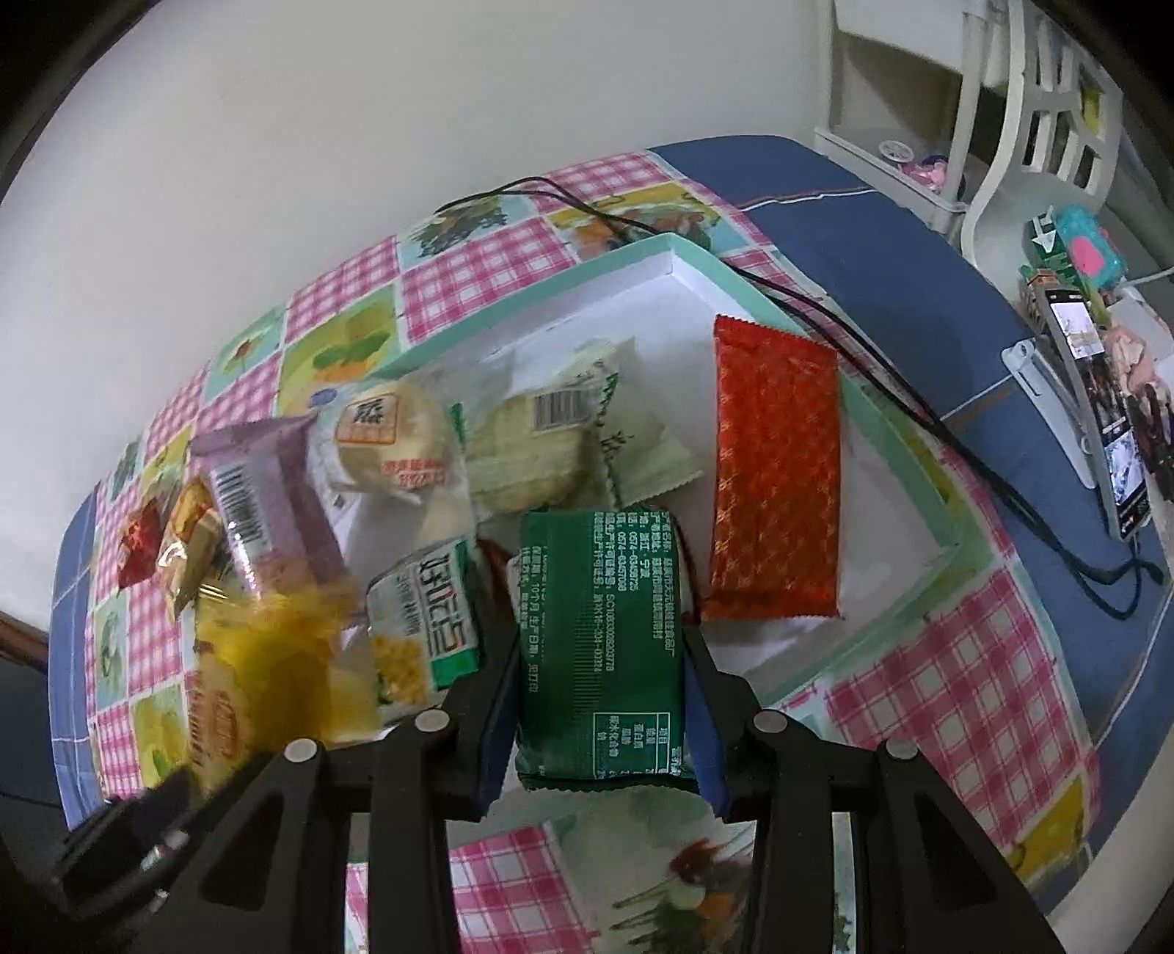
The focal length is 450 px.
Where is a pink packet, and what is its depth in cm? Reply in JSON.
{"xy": [283, 544], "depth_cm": 15.6}
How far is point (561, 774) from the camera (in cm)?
9.5
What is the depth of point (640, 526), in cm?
11.6
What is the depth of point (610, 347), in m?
0.239
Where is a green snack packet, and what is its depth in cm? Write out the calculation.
Location: (596, 577)
Edge pixels: (521, 648), (681, 648)
Size in the image = 681 - 521 = 160 px
Actual size ≈ 3.9 cm
Depth = focal length × actual size / size in the image = 450 × 3.9 / 160 = 11.0 cm
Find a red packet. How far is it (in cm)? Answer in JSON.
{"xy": [776, 505], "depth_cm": 16.0}
